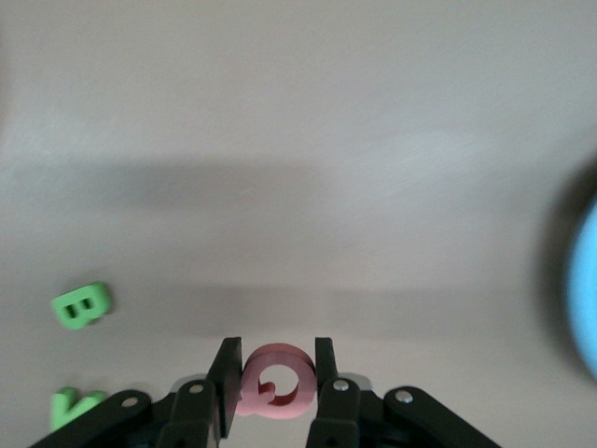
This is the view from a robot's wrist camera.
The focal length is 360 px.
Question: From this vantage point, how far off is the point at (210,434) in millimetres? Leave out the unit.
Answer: 91

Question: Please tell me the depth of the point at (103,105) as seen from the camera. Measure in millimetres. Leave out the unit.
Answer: 218

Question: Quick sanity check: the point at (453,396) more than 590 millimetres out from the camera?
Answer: No.

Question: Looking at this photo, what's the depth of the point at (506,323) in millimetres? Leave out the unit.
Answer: 241

